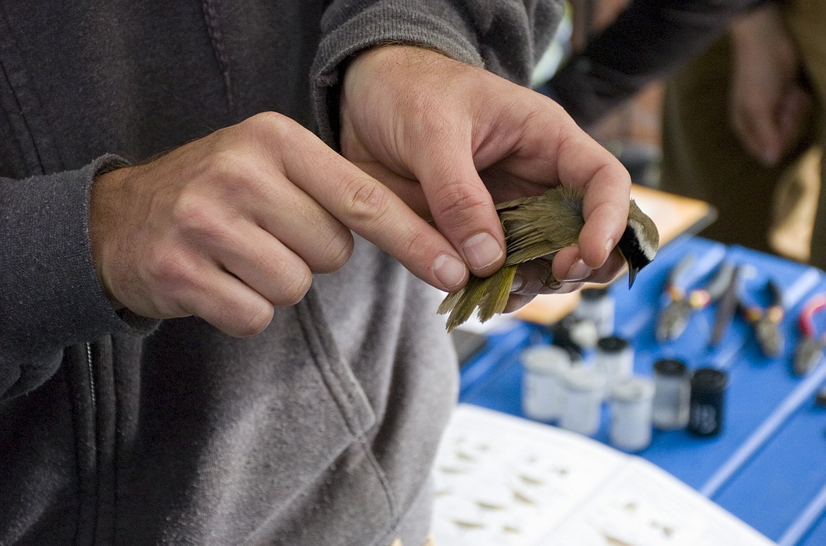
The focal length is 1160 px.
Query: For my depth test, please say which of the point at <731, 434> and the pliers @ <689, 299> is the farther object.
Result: pliers @ <689, 299>
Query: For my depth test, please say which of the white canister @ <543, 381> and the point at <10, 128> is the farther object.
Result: white canister @ <543, 381>
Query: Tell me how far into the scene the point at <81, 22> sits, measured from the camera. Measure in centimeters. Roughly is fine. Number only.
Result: 48
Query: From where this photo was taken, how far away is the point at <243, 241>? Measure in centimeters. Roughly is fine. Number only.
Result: 44
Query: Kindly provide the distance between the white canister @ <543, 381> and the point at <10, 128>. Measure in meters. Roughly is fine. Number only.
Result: 0.42
